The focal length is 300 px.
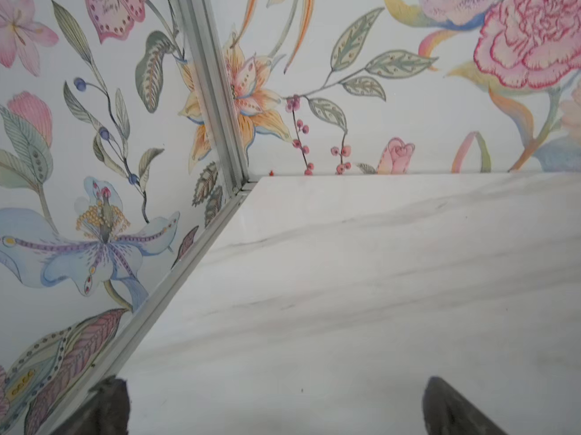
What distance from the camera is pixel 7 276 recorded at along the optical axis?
238 mm

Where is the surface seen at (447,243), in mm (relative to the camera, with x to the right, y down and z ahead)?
(158, 25, 310)

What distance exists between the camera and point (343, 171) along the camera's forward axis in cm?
51.2

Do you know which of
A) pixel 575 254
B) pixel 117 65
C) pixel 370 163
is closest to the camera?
pixel 575 254

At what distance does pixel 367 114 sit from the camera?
45.9cm

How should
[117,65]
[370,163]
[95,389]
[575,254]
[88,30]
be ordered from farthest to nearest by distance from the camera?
[370,163] → [117,65] → [88,30] → [575,254] → [95,389]

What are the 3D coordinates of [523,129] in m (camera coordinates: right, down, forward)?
(0.309, -0.109, 0.415)

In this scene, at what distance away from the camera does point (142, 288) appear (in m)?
0.37

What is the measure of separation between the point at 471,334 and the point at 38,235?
37.1 centimetres

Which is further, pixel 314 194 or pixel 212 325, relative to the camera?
pixel 314 194

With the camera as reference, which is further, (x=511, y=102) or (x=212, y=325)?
(x=511, y=102)

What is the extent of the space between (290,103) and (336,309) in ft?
1.09

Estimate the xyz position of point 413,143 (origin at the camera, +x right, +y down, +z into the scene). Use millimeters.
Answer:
(183, -104, 461)

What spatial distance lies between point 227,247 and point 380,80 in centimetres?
30.5

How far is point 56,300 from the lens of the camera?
0.27 m

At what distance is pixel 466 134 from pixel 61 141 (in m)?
0.49

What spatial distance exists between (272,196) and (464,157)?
0.29m

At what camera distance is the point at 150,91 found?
378 millimetres

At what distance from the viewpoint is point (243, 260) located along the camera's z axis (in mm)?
336

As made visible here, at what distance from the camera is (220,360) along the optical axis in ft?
0.77

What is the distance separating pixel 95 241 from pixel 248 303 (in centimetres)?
18.1

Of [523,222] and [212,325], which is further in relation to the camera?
[523,222]

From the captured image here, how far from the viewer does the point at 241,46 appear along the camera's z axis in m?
0.46
